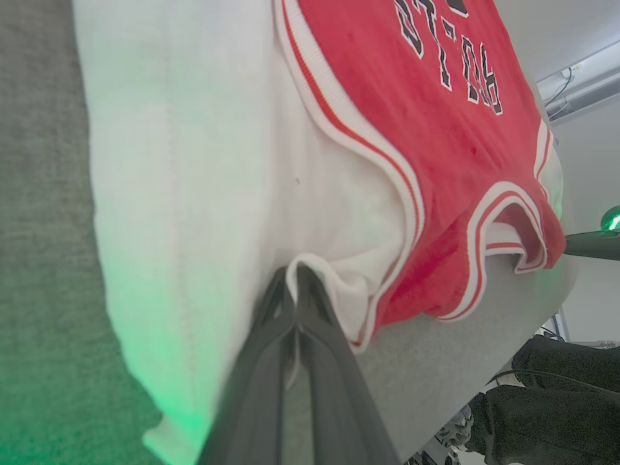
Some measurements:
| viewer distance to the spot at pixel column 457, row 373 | 19 centimetres |
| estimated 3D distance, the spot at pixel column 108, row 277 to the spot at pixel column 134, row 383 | 3 centimetres |
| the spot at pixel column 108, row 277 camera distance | 7 centimetres |
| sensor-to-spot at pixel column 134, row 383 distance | 7 centimetres |
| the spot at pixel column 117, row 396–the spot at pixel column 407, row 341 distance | 13 centimetres |
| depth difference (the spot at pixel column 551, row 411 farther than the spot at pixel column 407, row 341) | 38 centimetres |
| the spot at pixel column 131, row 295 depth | 8 centimetres |
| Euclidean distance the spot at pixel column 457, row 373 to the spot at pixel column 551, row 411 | 53 centimetres |
